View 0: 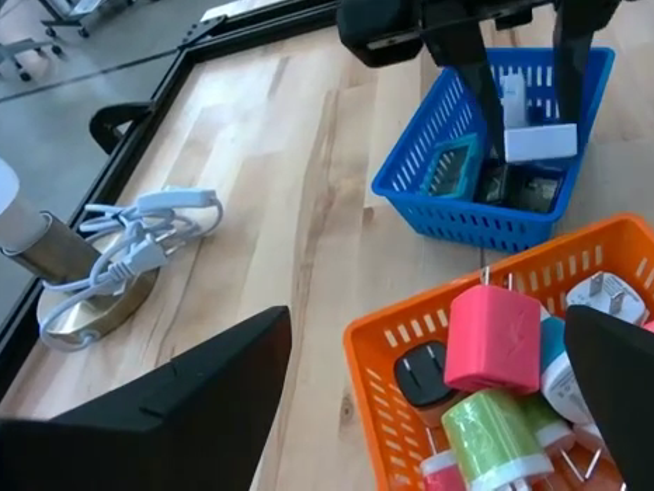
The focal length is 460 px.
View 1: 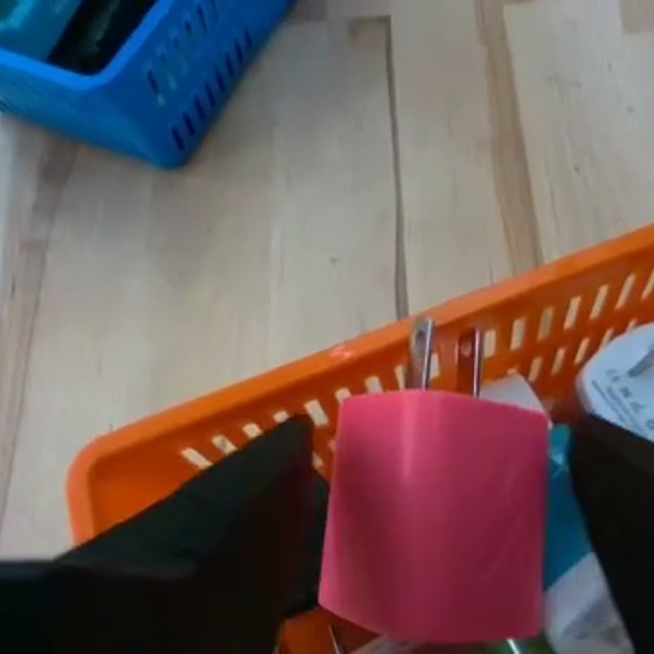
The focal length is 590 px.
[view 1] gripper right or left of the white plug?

Left

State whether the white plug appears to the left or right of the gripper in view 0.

Right

